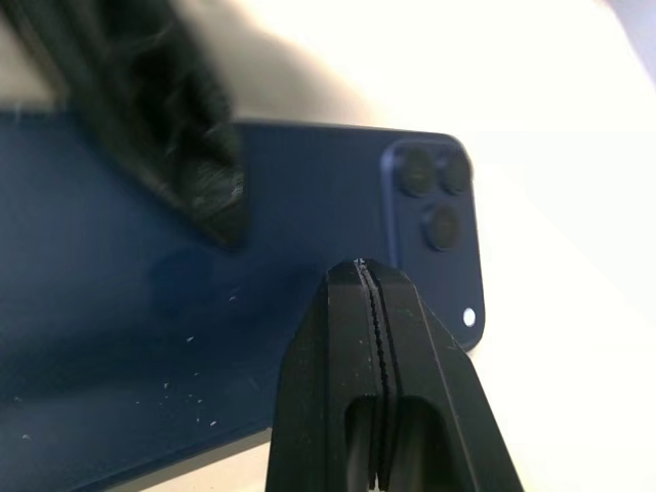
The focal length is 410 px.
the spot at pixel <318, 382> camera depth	6 cm
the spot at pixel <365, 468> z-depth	6 cm
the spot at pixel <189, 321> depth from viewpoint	9 cm
